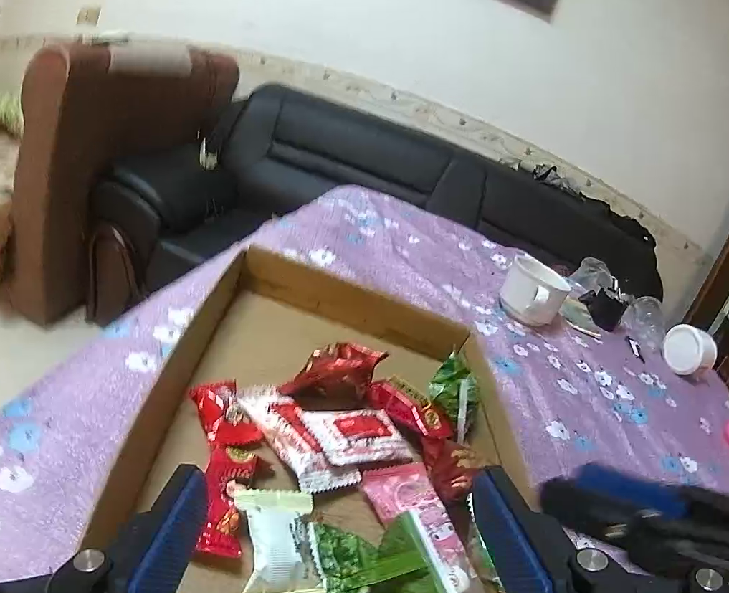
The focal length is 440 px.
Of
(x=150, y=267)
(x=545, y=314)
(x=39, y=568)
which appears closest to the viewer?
(x=39, y=568)

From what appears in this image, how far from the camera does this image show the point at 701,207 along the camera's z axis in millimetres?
1582

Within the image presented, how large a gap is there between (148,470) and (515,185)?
1602 mm

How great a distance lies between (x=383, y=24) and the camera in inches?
61.78

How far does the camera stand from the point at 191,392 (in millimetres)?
217

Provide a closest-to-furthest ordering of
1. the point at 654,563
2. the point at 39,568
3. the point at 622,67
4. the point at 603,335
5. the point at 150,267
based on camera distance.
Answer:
the point at 654,563, the point at 39,568, the point at 603,335, the point at 150,267, the point at 622,67

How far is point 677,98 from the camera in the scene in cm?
144.5

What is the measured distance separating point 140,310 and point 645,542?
317 millimetres

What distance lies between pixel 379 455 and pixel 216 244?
1137mm

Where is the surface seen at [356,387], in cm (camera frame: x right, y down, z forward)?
(-0.4, 5.3, 25.5)

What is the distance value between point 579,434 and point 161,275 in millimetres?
1169

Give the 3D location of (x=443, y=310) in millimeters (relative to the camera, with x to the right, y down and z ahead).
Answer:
(82, 14, 459)

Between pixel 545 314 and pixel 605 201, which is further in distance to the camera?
pixel 605 201

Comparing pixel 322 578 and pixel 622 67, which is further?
pixel 622 67

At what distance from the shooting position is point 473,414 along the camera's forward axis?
28.7 centimetres

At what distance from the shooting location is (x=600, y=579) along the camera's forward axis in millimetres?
60

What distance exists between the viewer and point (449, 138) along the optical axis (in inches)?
67.27

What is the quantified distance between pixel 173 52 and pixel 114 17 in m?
0.963

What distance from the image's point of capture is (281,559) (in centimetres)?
13.8

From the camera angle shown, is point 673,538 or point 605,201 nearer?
point 673,538

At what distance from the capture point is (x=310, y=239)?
1.610 feet

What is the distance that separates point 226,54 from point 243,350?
1879 millimetres

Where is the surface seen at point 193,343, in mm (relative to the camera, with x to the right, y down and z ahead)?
(-97, 25, 238)
